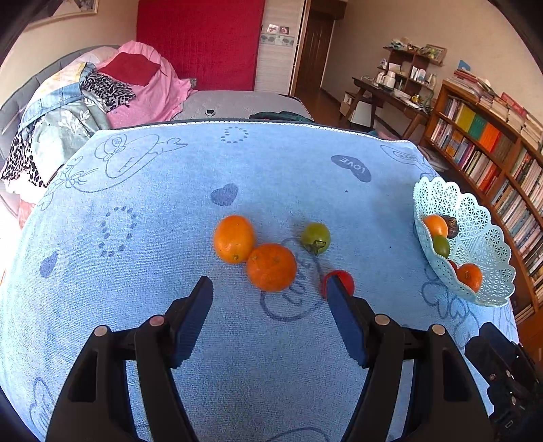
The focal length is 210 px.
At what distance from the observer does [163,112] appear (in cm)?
110.8

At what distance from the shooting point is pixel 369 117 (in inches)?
90.87

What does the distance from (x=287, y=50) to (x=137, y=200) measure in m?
3.286

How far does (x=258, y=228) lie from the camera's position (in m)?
0.208

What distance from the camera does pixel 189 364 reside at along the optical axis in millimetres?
118

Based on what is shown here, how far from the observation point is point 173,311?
3.08 inches

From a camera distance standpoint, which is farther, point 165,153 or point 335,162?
point 335,162

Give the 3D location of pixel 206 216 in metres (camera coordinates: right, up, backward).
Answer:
(-0.065, 0.009, -0.209)

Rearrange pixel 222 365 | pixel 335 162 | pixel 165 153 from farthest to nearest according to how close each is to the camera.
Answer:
pixel 335 162, pixel 165 153, pixel 222 365

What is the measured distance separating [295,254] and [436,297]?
0.180 meters

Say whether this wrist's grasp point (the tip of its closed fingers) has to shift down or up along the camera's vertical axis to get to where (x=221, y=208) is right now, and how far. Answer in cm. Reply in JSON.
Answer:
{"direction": "up", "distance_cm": 5.2}

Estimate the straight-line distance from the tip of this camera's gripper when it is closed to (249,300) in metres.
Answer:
0.042

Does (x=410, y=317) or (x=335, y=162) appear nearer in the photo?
(x=410, y=317)

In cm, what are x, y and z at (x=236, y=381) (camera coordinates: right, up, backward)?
(-2.4, -11.1, -11.6)

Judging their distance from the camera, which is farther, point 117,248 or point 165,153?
point 165,153

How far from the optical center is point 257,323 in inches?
5.86

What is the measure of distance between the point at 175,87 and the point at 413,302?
6.499 ft

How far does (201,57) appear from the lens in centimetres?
196.2

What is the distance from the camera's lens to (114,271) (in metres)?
0.149

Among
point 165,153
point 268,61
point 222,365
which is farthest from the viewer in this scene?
point 268,61

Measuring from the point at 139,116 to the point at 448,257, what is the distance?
129.0 centimetres

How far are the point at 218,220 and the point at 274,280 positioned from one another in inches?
3.61

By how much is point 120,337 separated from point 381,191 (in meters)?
0.336

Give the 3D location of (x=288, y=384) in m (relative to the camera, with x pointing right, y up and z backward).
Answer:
(0.014, -0.116, -0.119)

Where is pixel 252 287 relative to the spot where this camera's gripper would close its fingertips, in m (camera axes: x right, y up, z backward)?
(-0.014, -0.017, -0.037)

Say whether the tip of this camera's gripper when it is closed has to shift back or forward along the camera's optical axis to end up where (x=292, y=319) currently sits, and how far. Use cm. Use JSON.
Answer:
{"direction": "forward", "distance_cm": 2.4}

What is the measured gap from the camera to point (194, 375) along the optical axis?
0.113 m
